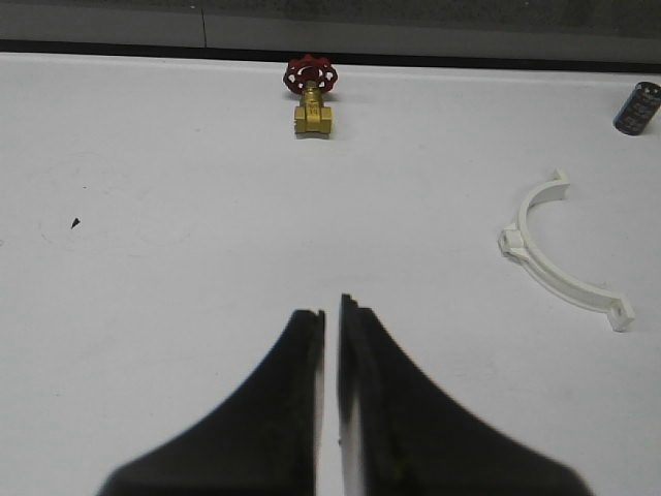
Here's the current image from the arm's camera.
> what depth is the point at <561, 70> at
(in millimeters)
601 millimeters
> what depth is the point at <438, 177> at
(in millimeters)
462 millimeters
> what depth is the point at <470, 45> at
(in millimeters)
568 millimeters
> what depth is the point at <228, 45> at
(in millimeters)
549 millimeters
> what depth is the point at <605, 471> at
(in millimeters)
307 millimeters
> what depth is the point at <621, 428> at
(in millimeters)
325 millimeters
